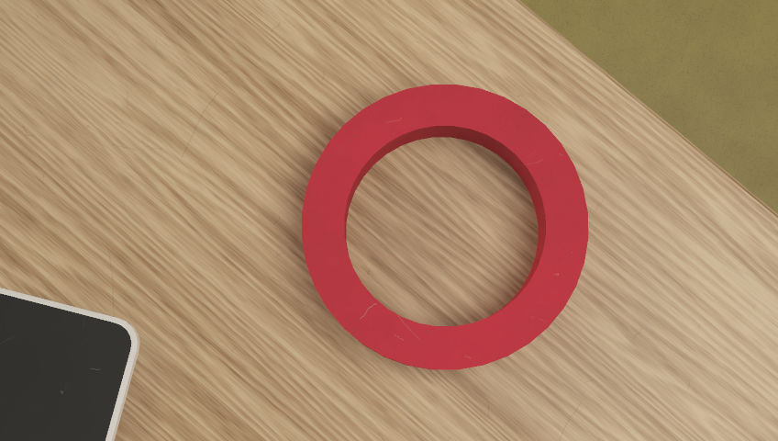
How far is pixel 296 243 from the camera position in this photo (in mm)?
500

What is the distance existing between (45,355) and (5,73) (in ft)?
0.375

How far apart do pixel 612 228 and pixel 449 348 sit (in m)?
0.085

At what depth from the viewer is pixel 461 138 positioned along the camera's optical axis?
503 mm

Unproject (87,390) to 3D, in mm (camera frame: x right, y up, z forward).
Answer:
(-115, -65, 485)

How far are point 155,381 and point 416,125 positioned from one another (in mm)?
142

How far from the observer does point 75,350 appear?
0.486 m

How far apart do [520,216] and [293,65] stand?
10.9 cm

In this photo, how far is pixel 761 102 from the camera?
138.9cm

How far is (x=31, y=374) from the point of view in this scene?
0.485m

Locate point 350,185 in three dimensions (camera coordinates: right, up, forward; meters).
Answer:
(-0.014, 0.013, 0.478)

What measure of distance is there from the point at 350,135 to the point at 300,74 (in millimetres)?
43

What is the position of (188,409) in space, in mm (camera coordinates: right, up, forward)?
(-78, -73, 492)

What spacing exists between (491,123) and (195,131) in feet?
0.387

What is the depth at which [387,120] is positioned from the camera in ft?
1.578

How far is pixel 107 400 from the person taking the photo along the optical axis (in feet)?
1.588

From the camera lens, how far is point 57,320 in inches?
19.19

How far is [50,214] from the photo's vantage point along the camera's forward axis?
501 mm
